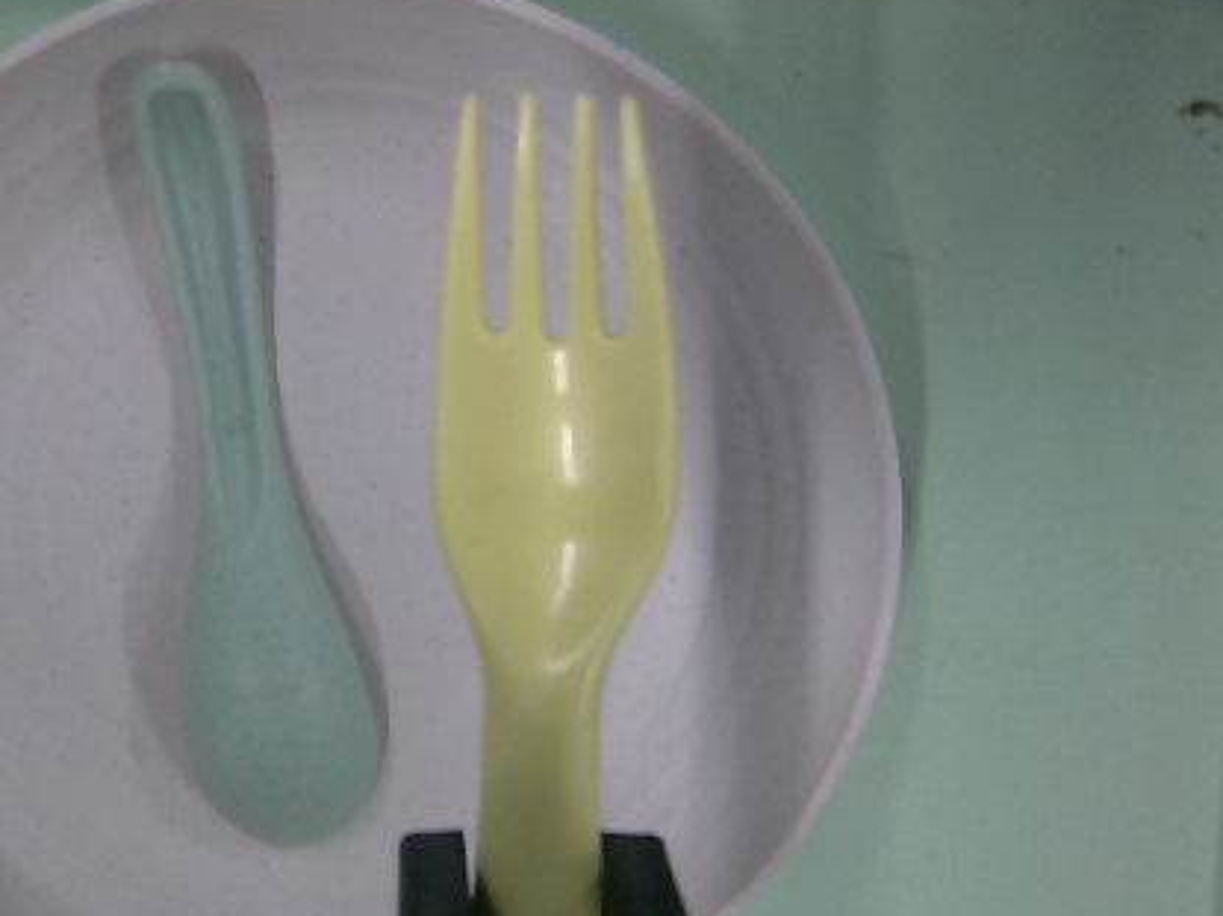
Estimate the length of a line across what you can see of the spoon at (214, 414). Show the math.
Physical size: about 14.6 cm
Endpoints: (141, 75), (306, 841)
Apparent size = sqrt((306 - 141)^2 + (841 - 75)^2) = 784 px
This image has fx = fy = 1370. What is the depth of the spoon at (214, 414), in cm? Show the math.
Depth = focal length * physical size / apparent size = 1370 * 14.6 / 784 = 25.5 cm
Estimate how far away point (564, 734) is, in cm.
15.3
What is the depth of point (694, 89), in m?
0.244
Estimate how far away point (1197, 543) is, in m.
0.256
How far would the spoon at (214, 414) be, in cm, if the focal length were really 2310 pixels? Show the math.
Depth = focal length * physical size / apparent size = 2310 * 14.6 / 784 = 43.0 cm
